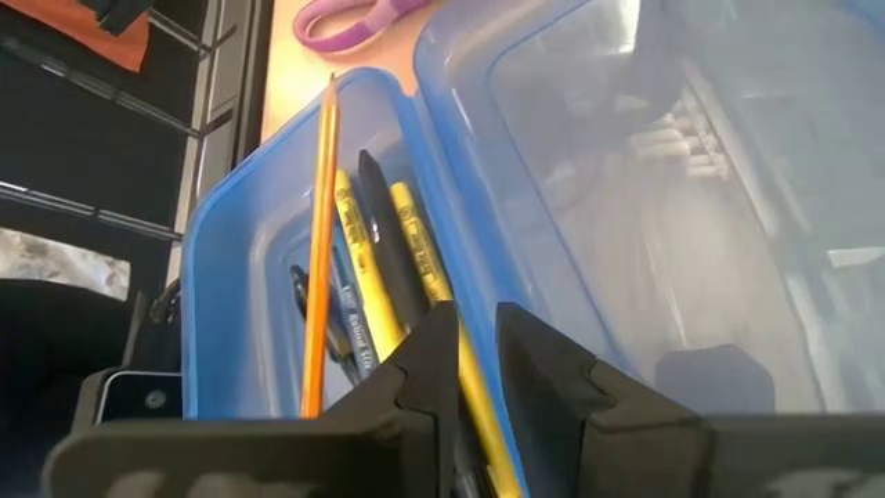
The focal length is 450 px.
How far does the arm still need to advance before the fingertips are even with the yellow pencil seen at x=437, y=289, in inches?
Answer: 2.0
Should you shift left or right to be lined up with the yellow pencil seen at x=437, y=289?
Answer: left
